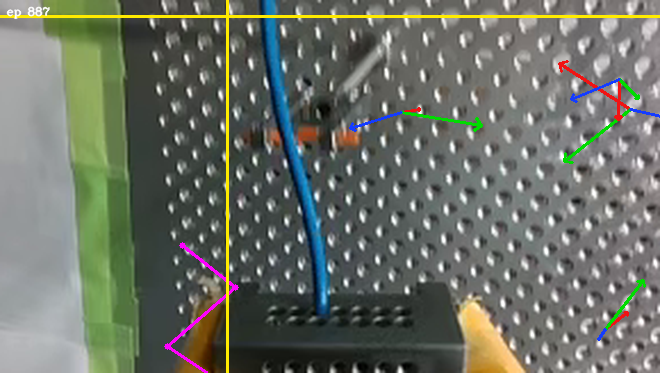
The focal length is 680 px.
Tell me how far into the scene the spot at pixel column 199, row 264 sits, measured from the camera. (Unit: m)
0.465 m.
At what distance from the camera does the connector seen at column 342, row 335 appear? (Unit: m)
0.108 m.
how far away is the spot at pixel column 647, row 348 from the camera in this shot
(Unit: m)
0.415 m.
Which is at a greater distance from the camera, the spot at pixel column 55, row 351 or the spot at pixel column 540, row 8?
The spot at pixel column 55, row 351.
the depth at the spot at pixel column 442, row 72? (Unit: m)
0.381 m.
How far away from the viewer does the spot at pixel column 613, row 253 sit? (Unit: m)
0.398 m.
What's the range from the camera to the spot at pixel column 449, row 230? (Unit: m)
0.415 m.
